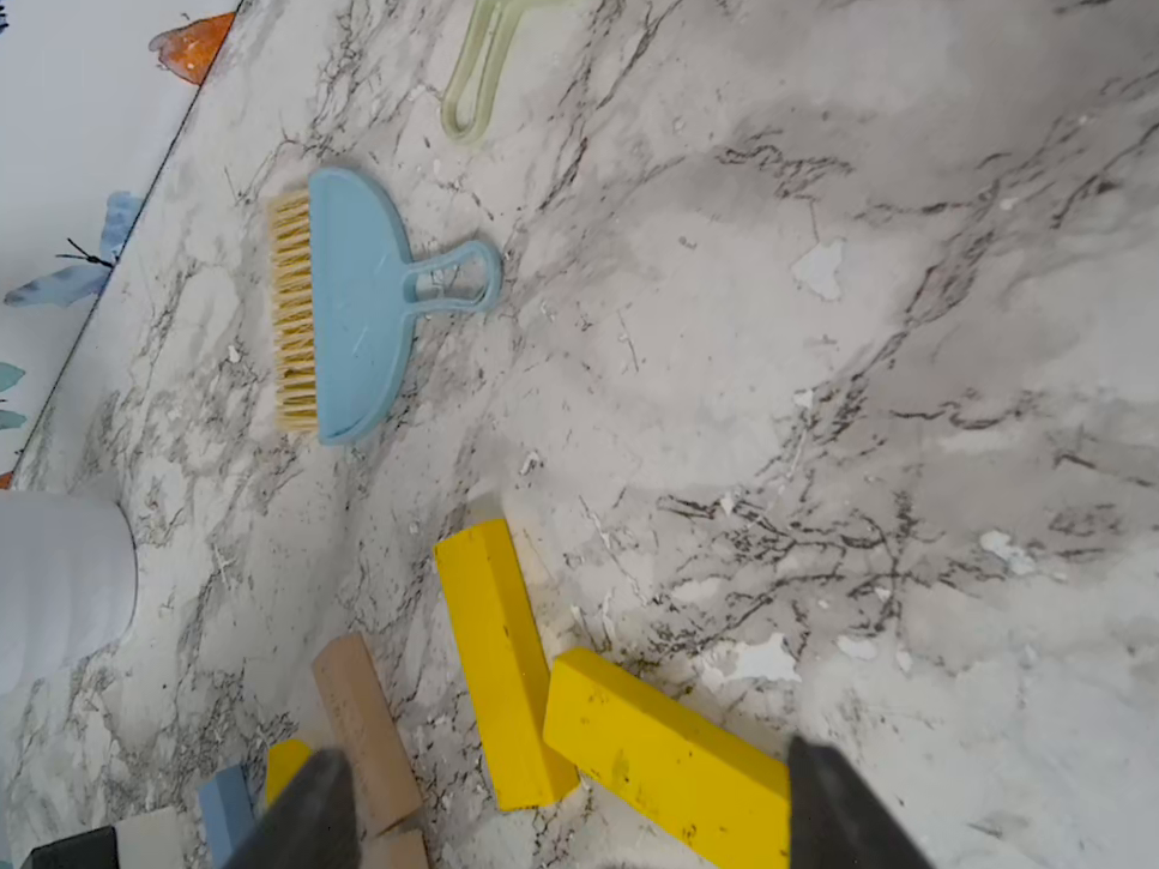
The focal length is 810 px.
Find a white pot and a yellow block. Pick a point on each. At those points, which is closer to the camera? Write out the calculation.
White pot: pixel (28, 559), depth ≈ 48.0 cm
Yellow block: pixel (682, 768), depth ≈ 23.9 cm
Comparison: 23.9 < 48.0
Answer: yellow block
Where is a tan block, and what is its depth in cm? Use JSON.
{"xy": [355, 702], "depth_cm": 34.8}
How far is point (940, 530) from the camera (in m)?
0.204
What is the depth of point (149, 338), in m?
0.526
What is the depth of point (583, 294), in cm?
28.2
